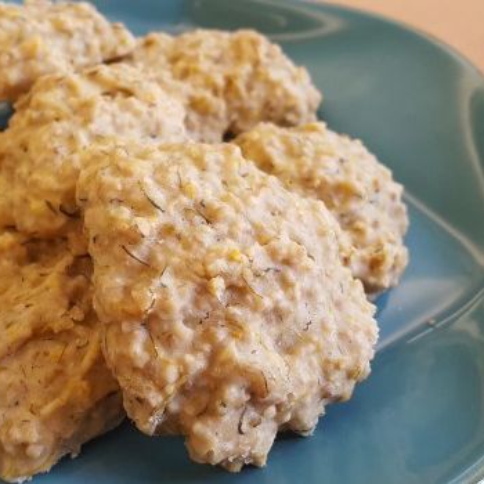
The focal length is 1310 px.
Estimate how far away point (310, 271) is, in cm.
26.7
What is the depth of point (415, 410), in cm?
28.5
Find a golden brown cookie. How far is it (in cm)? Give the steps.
Position in the image: (219, 298)
Edge pixels: (122, 143), (304, 433)
Size in the image = √((304 − 122)² + (433 − 143)²) = 342 px
True size ≈ 6.8 cm
Distance from the camera = focal length × true size / size in the image = 1310 × 6.8 / 342 = 26.0 cm
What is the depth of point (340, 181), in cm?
30.4
